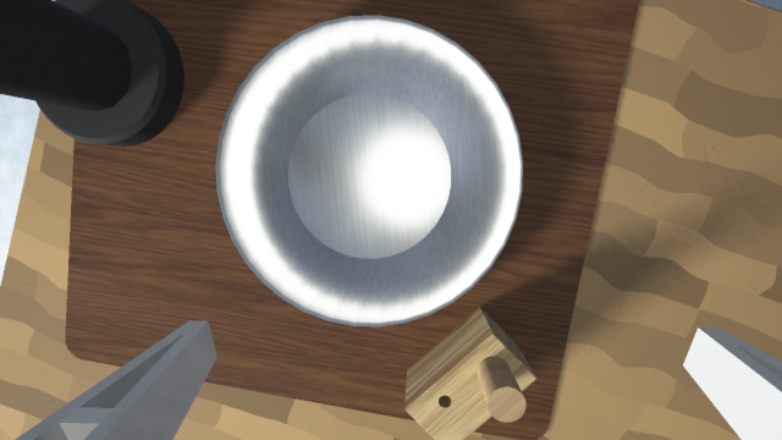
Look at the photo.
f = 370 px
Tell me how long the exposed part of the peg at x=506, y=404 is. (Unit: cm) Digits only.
3.0
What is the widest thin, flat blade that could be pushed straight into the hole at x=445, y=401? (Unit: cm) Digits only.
0.7
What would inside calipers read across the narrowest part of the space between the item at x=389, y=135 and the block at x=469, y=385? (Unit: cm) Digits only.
1.9
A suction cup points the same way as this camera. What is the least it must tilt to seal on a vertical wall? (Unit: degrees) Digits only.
83
